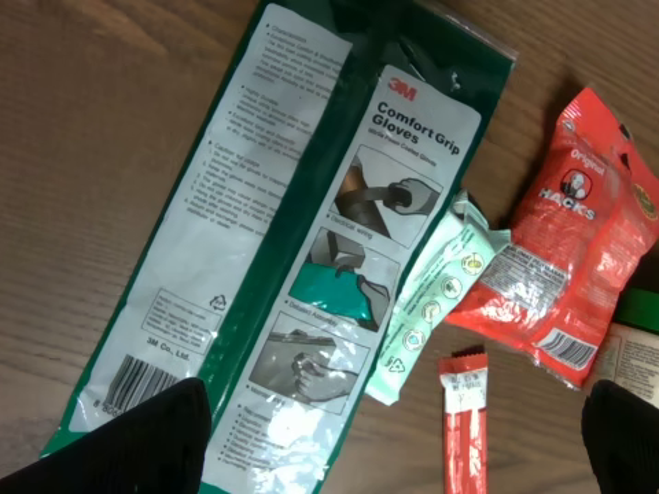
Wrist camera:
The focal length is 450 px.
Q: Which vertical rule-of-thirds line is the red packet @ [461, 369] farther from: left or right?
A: left
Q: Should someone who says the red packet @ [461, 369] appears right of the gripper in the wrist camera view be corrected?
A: no
